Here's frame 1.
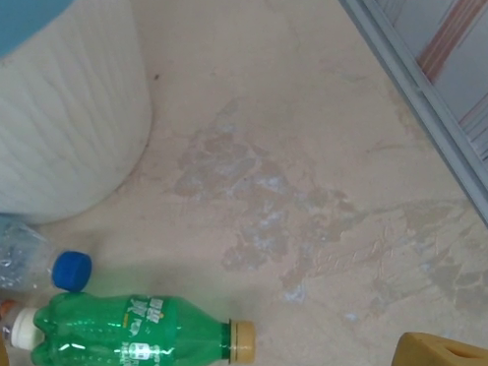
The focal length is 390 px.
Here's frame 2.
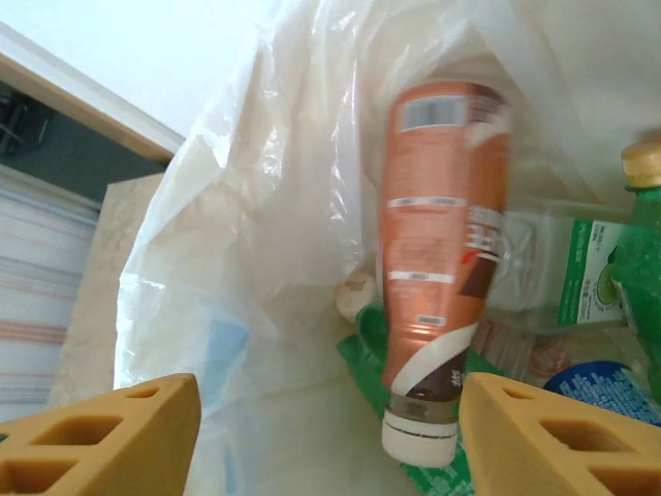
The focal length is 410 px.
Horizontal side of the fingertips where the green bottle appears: right
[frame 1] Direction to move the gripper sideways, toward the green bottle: left.
